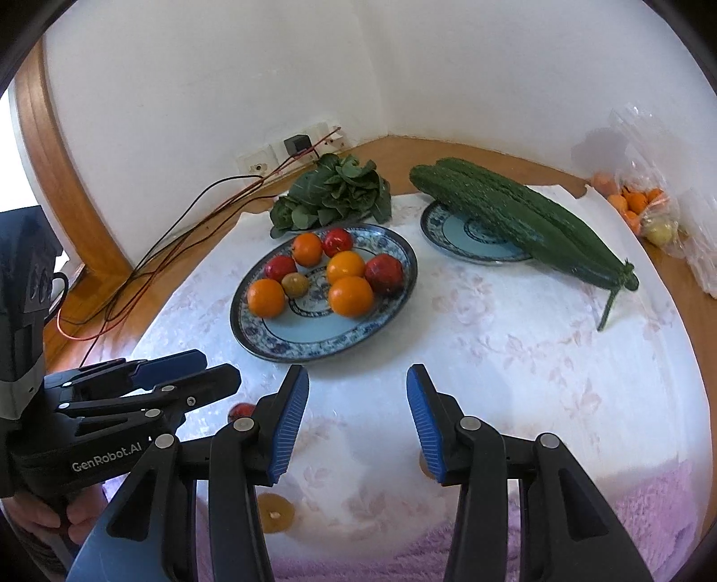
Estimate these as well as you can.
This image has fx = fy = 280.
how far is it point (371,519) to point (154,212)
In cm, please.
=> 65.3 centimeters
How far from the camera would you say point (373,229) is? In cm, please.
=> 28.1 centimeters
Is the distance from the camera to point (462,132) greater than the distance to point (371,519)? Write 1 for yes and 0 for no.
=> 1
